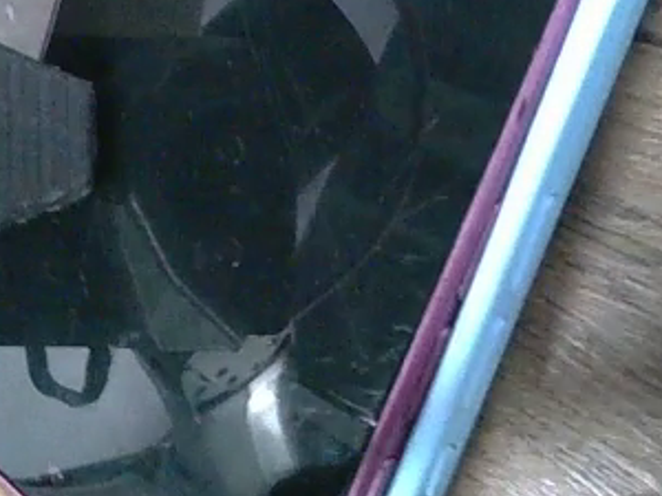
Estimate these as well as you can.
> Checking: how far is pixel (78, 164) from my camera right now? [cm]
11.0 centimetres.
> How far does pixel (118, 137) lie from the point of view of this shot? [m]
0.114 metres.
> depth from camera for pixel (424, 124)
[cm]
8.7 centimetres.
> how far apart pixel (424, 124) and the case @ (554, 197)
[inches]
0.6 inches.
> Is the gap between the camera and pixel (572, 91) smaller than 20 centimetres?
Yes.
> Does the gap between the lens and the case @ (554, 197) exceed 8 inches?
No.
